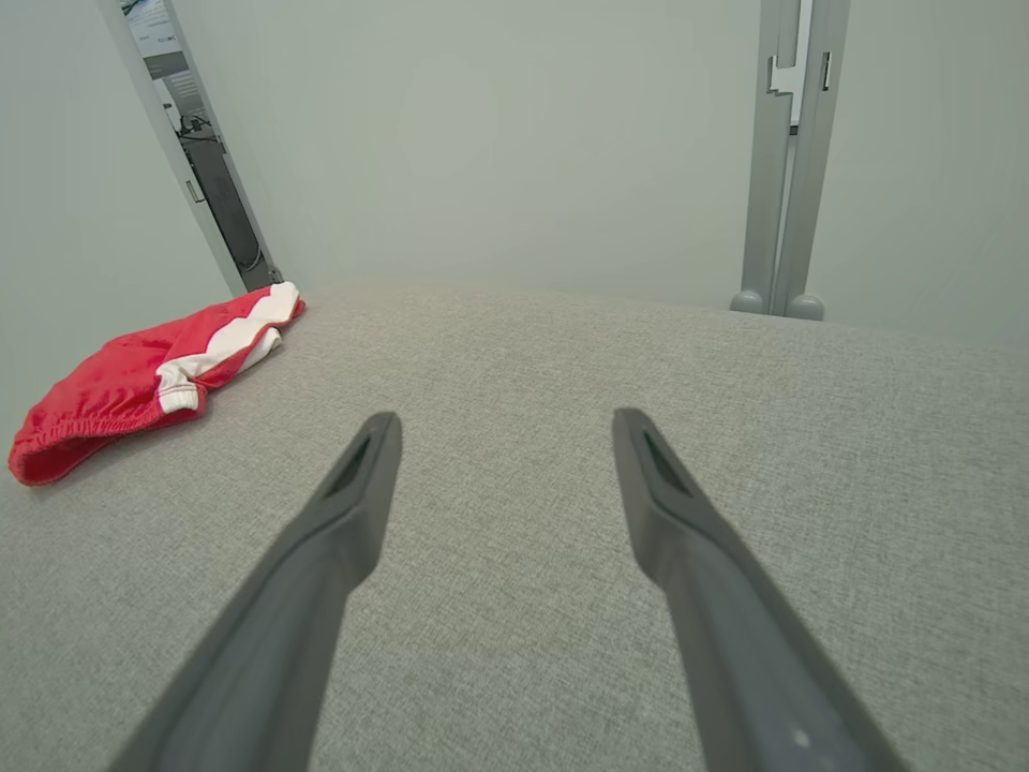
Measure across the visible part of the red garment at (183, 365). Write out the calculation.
Actual span: about 24.0 cm
Endpoints: (14, 441), (300, 313)
Span in pixels = sqrt((300 - 14)^2 + (441 - 313)^2) = 313 px
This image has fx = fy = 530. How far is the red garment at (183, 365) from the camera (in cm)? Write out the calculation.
Distance from the camera = focal length * actual span / span in pixels = 530 * 24.0 / 313 = 40.6 cm
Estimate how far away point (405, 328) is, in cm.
44.3
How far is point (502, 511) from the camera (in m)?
0.25
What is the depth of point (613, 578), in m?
0.21
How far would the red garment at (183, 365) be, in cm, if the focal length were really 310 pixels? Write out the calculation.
Distance from the camera = focal length * actual span / span in pixels = 310 * 24.0 / 313 = 23.8 cm
